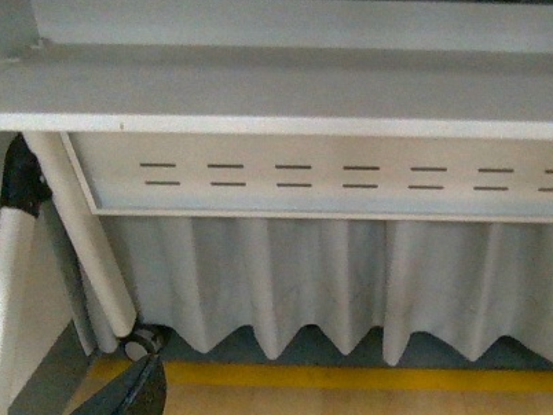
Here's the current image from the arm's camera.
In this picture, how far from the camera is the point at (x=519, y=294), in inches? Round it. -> About 34 inches.
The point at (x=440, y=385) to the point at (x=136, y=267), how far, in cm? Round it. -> About 54 centimetres.
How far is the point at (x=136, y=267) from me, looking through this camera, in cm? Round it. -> About 94 centimetres.
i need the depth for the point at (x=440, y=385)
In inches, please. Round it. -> About 34 inches.
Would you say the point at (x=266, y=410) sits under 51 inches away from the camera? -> Yes.
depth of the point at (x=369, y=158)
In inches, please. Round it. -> About 30 inches.
